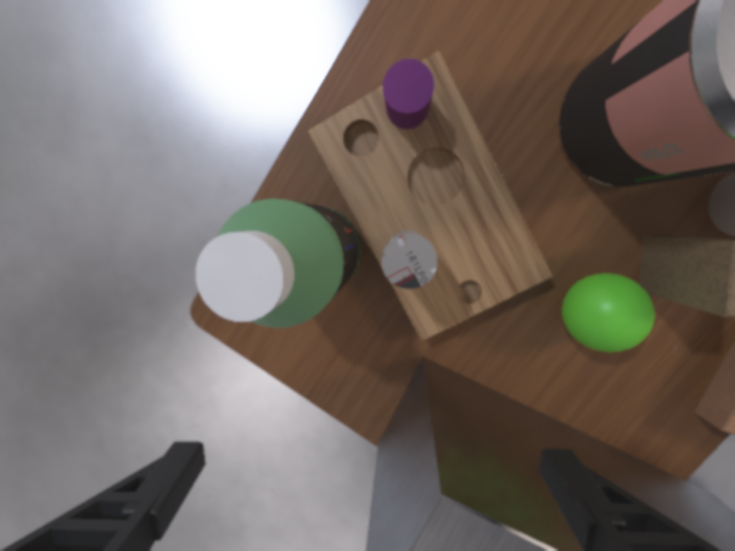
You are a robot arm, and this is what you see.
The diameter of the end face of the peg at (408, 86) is 0.9 inches.
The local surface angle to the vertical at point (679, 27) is 0°.
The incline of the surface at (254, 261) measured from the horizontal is 0°.
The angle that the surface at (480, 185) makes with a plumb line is 90°.
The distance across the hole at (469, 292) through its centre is 0.6 inches.
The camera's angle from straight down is 10°.
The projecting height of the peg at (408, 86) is 1.3 inches.
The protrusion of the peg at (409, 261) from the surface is 2.2 inches.
